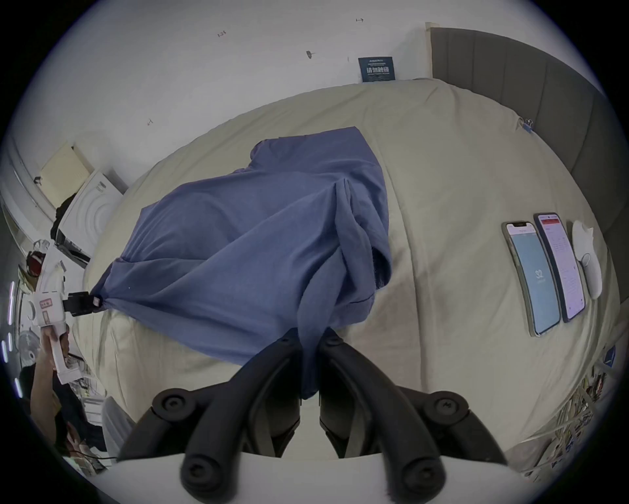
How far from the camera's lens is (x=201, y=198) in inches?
12.62

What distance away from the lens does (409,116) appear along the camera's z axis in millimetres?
340

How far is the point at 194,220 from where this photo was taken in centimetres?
29.0

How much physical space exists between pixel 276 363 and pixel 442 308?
166 mm

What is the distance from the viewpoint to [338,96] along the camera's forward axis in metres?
0.548

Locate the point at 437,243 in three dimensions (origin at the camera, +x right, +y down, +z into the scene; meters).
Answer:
(0.143, -0.011, 0.187)

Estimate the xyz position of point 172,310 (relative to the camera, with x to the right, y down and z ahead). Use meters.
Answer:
(-0.195, 0.080, 0.197)

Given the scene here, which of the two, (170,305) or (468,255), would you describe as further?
(170,305)

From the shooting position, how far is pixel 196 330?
17.9 centimetres

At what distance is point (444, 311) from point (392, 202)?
0.148 m

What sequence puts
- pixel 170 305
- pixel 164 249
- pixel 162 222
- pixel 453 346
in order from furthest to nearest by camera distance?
pixel 162 222 > pixel 164 249 > pixel 170 305 > pixel 453 346

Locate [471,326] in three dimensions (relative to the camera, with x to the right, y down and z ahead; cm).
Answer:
(15.9, 7.5, 13.4)

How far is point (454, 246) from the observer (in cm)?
17.9

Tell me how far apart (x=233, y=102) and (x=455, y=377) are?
1.198m

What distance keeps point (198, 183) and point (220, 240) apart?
211 millimetres

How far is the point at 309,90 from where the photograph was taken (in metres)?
0.708

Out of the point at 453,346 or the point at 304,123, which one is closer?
the point at 453,346

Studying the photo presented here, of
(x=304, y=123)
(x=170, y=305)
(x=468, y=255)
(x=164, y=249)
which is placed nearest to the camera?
(x=468, y=255)

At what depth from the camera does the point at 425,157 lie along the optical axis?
0.258m

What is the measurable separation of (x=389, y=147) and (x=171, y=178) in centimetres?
67.6

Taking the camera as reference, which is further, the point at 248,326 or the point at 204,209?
the point at 204,209

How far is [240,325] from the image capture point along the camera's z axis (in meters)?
0.173

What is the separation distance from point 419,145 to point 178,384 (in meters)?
0.541
